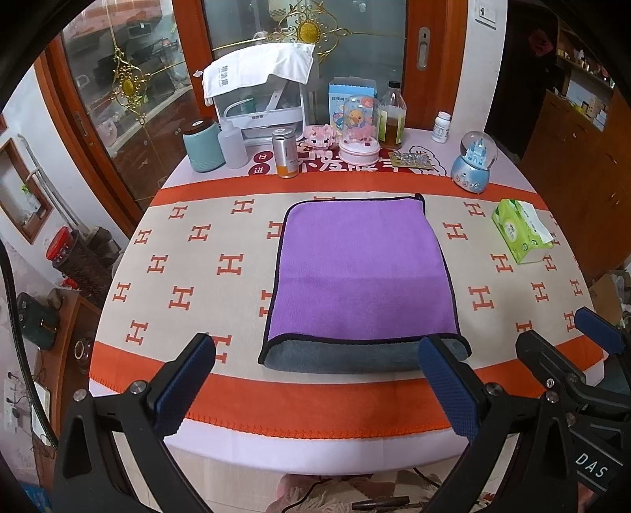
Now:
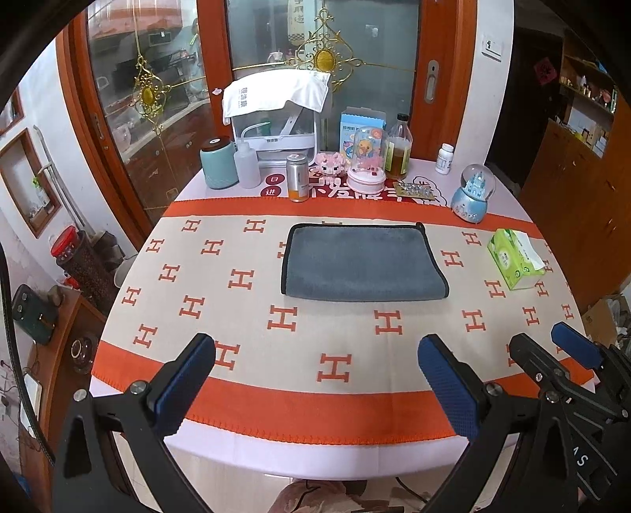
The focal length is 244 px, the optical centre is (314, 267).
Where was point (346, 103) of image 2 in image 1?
[334, 73]
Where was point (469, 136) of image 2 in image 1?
[466, 103]
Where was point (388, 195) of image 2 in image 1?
[384, 166]
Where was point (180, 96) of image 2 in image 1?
[165, 84]
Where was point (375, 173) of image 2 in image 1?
[368, 143]
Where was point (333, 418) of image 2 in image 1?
[334, 411]
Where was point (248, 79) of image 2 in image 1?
[228, 57]
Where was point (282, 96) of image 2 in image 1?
[264, 70]
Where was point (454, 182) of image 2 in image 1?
[453, 150]
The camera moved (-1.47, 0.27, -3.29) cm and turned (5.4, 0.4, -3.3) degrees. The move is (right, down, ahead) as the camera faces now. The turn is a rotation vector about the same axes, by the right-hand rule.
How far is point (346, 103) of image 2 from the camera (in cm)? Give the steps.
In image 1: (334, 73)
Lens distortion: too large to triangulate
Depth ≈ 68.6 cm
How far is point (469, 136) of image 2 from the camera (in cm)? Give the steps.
In image 1: (466, 103)
Lens distortion: too large to triangulate
Depth ≈ 66.7 cm
